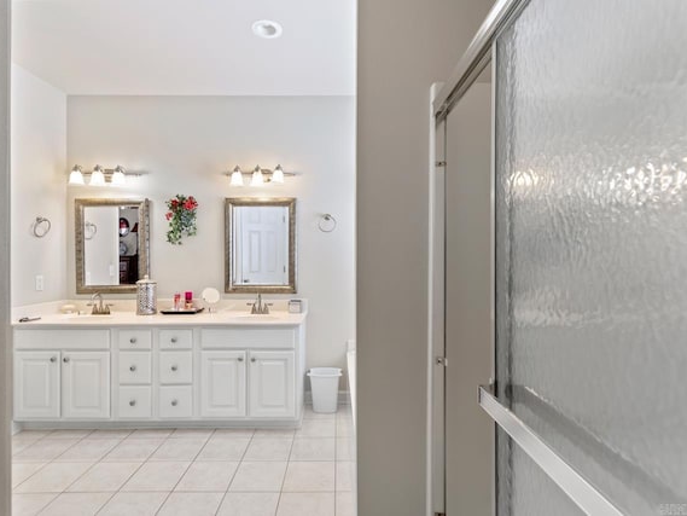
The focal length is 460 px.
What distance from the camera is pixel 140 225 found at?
3.89 metres

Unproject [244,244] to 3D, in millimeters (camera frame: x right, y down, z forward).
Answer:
(-854, -114, 3952)

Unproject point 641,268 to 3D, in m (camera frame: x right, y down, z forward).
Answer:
(0.42, 0.02, 0.66)

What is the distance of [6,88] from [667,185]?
56.4 inches

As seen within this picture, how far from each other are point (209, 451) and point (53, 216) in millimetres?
2351

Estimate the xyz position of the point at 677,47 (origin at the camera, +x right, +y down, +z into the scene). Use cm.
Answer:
(42, -26, 59)

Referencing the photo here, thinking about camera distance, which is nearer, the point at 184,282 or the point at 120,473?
the point at 120,473

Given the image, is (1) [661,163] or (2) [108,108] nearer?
(1) [661,163]

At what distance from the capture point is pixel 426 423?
6.07ft

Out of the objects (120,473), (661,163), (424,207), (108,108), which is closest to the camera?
(661,163)

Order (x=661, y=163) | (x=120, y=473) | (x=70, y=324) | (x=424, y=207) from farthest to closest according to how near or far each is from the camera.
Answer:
(x=70, y=324)
(x=120, y=473)
(x=424, y=207)
(x=661, y=163)

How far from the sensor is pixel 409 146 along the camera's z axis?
6.15 feet

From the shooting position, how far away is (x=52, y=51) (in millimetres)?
3140

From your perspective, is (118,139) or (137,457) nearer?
(137,457)

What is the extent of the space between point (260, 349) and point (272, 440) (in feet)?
2.07

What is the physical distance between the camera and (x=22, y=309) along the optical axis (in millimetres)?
3413

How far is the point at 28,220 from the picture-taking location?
3.50 metres

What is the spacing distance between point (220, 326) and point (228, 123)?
1.76 meters

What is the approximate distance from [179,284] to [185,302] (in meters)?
0.20

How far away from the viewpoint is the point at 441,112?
68.4 inches

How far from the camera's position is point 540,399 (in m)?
0.95

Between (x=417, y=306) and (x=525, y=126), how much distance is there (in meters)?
0.98

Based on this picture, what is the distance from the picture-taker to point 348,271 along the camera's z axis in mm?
3957
